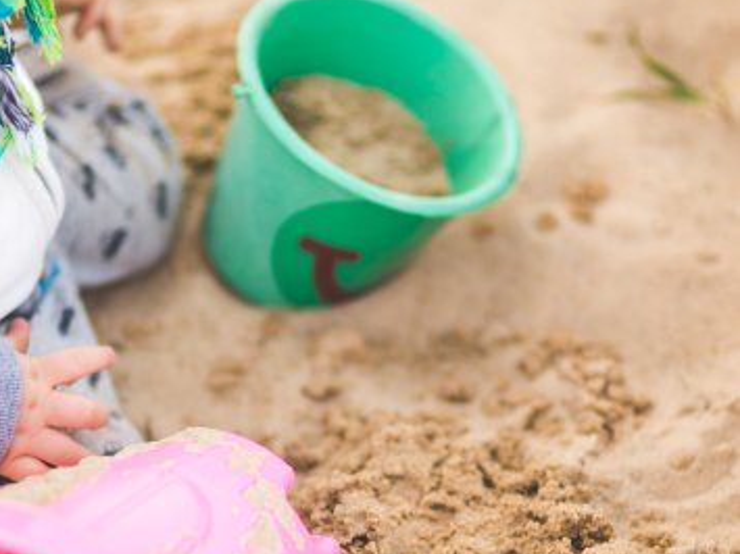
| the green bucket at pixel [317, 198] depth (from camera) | 94.2 cm |
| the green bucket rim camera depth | 91.9 cm |
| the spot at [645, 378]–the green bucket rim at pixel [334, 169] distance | 20.1 cm |
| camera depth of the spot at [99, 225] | 98.8 cm |
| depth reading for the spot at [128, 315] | 101.8 cm |
